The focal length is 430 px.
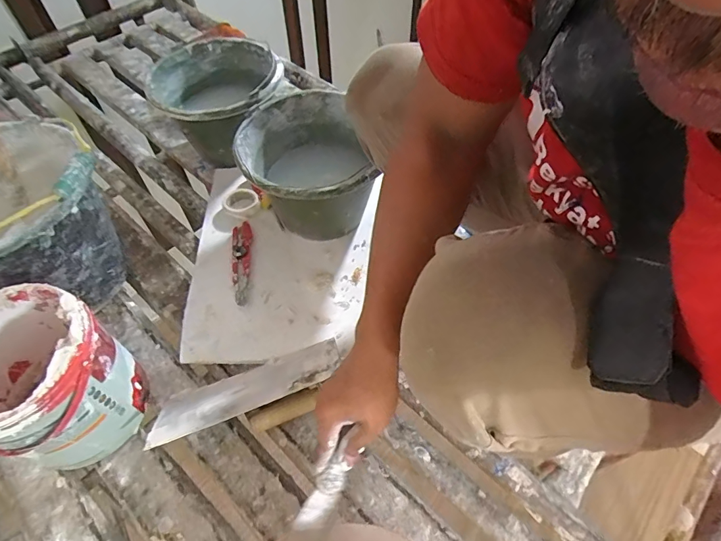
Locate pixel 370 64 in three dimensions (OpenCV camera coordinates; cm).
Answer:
(1.2, -24.5, 50.6)

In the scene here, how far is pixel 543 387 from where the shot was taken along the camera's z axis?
25.5 cm

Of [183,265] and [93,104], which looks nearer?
[183,265]

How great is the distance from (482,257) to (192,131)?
677 millimetres

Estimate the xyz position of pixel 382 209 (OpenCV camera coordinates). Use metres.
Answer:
(0.022, -0.061, 0.428)

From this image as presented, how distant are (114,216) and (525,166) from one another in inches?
28.75

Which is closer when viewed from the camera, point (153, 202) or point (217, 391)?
point (217, 391)

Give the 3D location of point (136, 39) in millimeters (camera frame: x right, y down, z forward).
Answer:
(-586, -605, 1116)

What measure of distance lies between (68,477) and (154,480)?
0.114m

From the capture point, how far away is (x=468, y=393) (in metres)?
0.265

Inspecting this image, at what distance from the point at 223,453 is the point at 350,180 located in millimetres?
417

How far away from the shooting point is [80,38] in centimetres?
116.0

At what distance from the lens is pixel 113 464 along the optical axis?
1.878 feet

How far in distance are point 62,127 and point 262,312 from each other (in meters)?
0.397

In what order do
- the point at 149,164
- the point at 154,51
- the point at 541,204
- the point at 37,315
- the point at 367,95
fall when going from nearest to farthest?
the point at 541,204 → the point at 367,95 → the point at 37,315 → the point at 149,164 → the point at 154,51

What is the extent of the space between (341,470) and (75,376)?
0.303 meters

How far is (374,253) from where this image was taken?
43.7 cm

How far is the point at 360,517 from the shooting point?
534 millimetres

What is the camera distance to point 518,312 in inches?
9.97

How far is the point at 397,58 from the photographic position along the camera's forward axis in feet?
1.574

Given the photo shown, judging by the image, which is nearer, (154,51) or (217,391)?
(217,391)

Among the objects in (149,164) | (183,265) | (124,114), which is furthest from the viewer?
(124,114)

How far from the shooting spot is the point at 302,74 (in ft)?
3.515
